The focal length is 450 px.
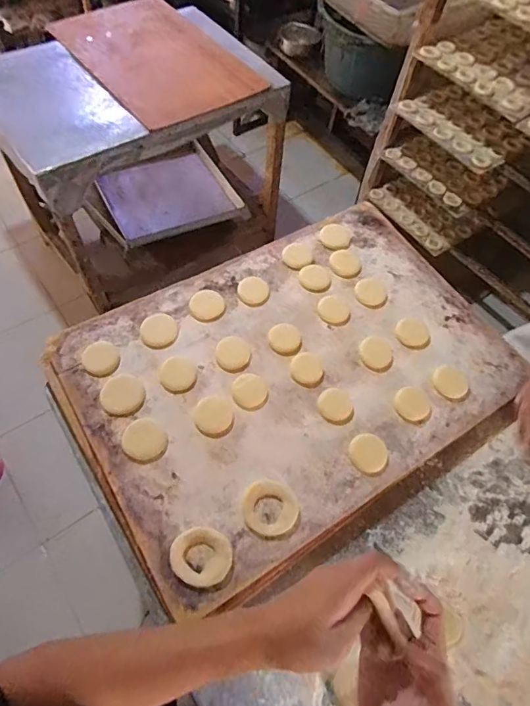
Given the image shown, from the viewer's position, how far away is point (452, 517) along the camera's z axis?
23.88 inches

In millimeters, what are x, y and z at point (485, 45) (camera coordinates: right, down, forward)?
(747, -1043, 1521)

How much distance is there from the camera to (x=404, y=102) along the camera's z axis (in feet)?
5.361

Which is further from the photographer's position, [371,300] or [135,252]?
[135,252]

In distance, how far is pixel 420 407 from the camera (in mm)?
636

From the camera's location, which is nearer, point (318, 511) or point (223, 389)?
point (318, 511)

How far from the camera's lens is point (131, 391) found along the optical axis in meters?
0.620

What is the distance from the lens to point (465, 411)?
0.648 metres

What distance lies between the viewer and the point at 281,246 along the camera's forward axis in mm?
776

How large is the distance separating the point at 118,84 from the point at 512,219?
5.519 feet

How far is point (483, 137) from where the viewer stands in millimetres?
1549

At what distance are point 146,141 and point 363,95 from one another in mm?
1001

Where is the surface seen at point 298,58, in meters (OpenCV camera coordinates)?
(0.149, -1.326, 2.020)

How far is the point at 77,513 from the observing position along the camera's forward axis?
59.32 inches

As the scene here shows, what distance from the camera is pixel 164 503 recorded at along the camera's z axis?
55.3cm

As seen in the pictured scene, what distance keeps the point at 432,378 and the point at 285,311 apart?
9.62 inches

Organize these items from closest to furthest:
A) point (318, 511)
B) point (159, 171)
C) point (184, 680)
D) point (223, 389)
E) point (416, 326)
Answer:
point (184, 680)
point (318, 511)
point (223, 389)
point (416, 326)
point (159, 171)

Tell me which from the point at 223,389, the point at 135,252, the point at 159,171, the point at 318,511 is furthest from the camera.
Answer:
the point at 159,171

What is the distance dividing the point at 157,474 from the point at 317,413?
0.230m

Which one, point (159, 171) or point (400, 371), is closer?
point (400, 371)

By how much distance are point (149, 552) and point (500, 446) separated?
1.664ft

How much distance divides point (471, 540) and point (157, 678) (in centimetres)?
42.1

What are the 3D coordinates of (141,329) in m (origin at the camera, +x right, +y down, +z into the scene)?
(-0.184, -0.035, 0.666)
